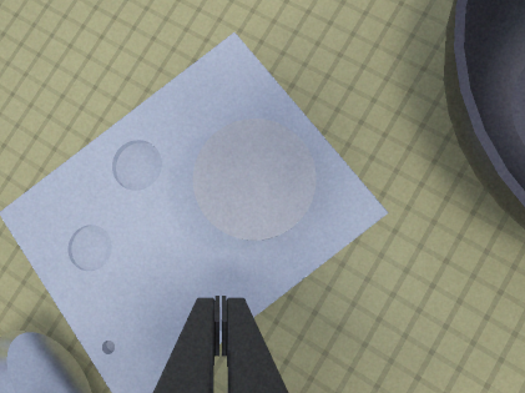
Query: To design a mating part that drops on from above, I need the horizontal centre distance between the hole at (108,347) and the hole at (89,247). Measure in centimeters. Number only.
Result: 4.4
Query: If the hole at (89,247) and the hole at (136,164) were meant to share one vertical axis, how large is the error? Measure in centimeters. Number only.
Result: 4.3
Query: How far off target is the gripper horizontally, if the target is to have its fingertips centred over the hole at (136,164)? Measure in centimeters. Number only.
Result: 7.4
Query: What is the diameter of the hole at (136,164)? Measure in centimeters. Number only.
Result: 2.4
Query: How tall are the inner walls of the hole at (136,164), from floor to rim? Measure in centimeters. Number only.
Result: 0.5
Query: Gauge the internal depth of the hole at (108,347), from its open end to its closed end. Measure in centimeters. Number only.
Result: 0.5
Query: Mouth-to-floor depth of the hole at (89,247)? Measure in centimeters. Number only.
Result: 0.3
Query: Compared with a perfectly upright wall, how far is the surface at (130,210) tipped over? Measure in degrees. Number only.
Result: 90
